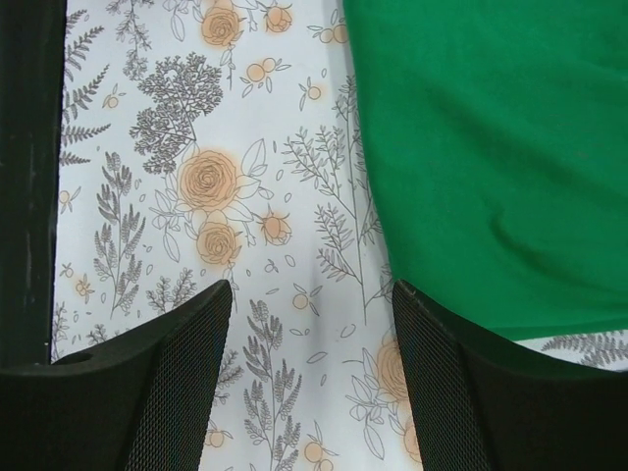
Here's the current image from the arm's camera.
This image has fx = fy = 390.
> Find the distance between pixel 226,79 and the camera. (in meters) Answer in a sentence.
The z-distance from the camera to pixel 226,79 is 0.254 m.
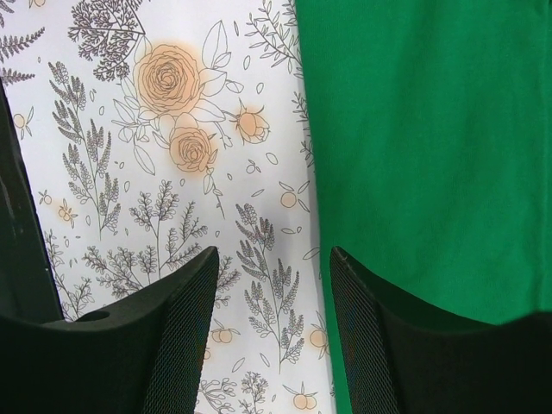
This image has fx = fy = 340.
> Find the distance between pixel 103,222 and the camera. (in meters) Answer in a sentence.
The z-distance from the camera to pixel 103,222 is 0.217 m.
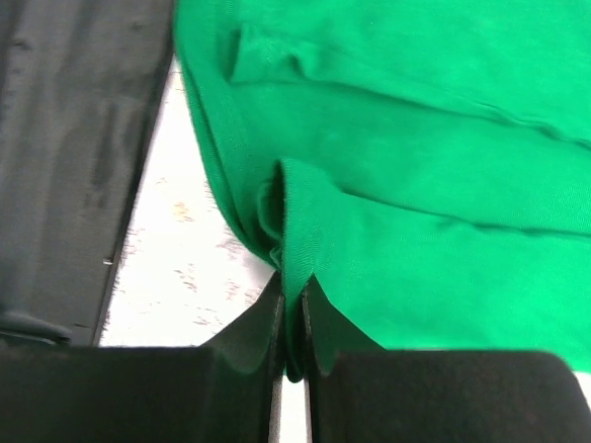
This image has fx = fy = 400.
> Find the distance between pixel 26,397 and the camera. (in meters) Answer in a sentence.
The z-distance from the camera to pixel 26,397 is 0.031 m.
